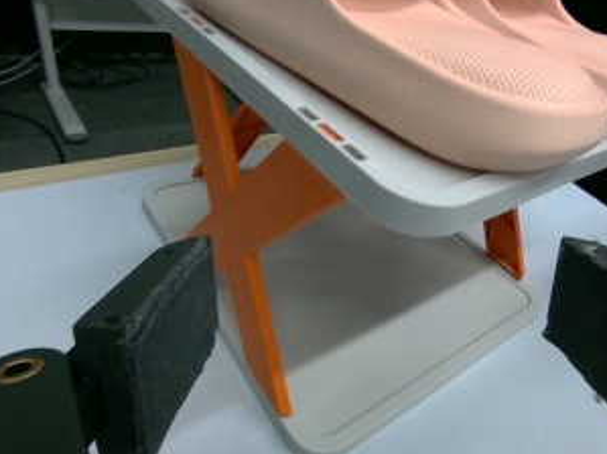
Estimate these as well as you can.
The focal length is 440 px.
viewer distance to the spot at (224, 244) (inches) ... 9.5
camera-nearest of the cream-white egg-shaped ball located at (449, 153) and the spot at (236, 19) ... no cream-white egg-shaped ball visible
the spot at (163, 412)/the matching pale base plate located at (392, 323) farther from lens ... matching pale base plate located at (392, 323)
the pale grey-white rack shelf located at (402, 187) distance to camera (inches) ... 5.1
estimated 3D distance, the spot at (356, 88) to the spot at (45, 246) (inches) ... 10.3
